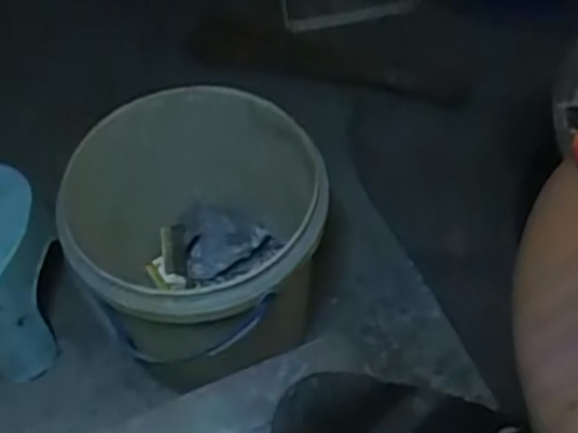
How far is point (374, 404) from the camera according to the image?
618 millimetres

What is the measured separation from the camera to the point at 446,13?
122.6cm

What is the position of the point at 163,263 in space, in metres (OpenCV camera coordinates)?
(-0.162, 0.061, 0.979)

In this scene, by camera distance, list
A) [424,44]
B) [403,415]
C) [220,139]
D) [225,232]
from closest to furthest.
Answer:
[403,415] < [220,139] < [225,232] < [424,44]

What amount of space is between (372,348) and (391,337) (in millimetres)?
32

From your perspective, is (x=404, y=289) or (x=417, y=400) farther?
(x=404, y=289)

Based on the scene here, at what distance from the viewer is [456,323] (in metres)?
0.987

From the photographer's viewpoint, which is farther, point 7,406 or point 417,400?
point 7,406

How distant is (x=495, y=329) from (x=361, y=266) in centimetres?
18.6

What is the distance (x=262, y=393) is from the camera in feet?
2.197

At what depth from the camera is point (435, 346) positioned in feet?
3.179

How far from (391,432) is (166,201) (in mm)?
454

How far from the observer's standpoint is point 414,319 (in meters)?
0.990

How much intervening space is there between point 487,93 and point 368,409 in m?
0.732

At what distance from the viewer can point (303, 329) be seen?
988 mm

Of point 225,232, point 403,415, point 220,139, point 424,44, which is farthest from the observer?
point 424,44

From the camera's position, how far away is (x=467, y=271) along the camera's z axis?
1063 mm

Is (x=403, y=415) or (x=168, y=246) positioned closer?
(x=403, y=415)

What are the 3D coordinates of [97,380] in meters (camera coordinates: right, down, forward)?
(-0.250, 0.214, 0.983)

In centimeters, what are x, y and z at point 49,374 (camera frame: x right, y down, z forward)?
(-31.1, 20.5, 97.4)

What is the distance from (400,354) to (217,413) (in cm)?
36.2

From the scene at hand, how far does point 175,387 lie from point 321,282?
226mm

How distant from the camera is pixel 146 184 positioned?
34.67 inches
